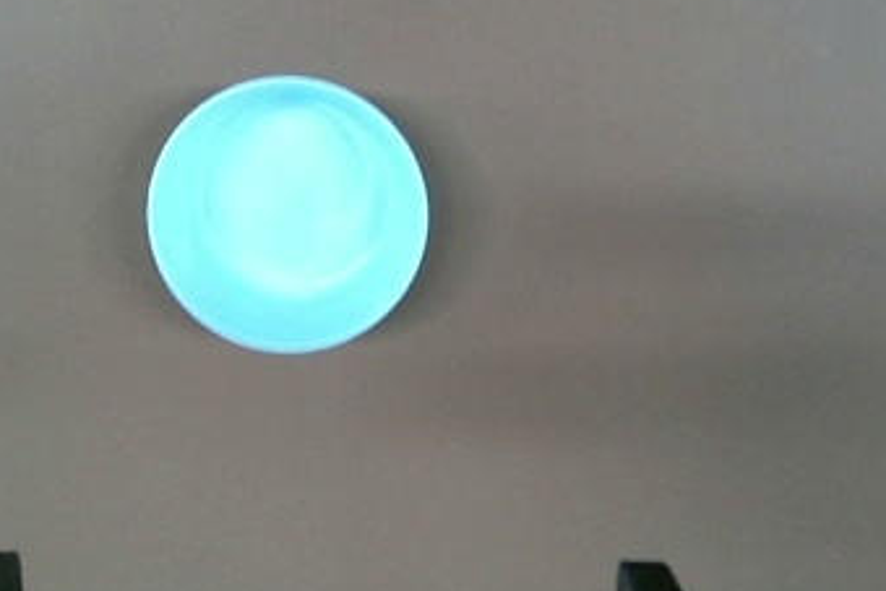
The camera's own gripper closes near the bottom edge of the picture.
the light blue bowl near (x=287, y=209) depth value: 47 centimeters
left-right and up-down from the gripper axis to the light blue bowl: Left by 4 centimeters, then up by 2 centimeters
